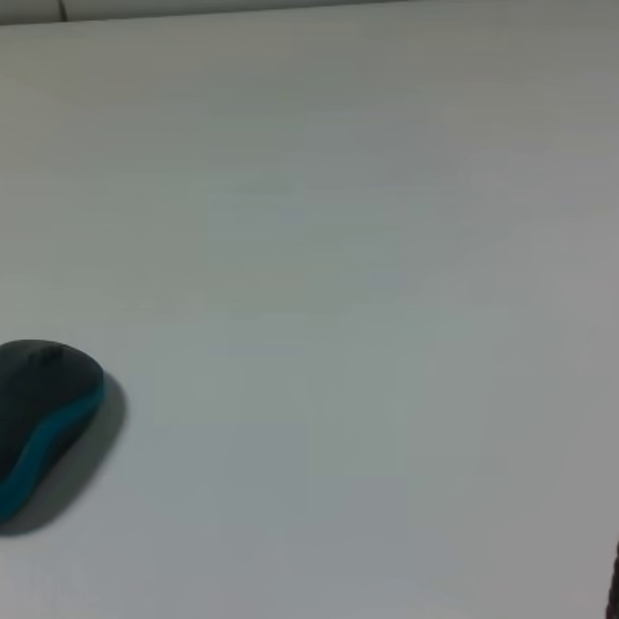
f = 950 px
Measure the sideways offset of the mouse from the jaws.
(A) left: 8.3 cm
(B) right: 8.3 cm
A
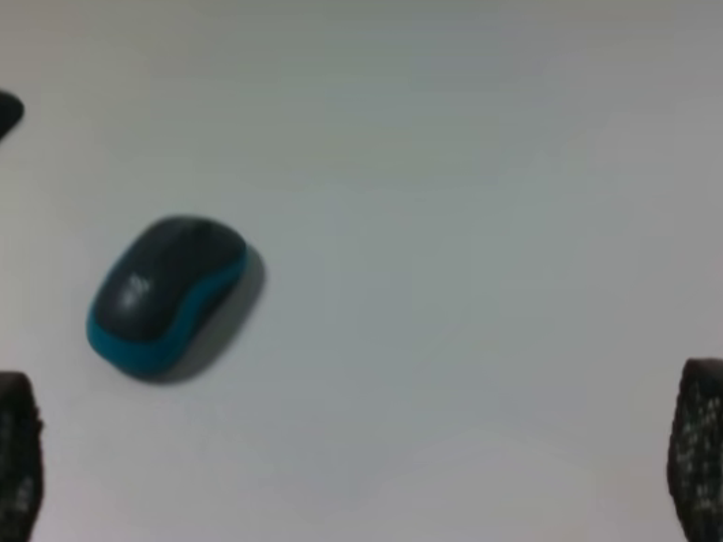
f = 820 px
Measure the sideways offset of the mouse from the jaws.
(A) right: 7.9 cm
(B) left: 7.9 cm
B
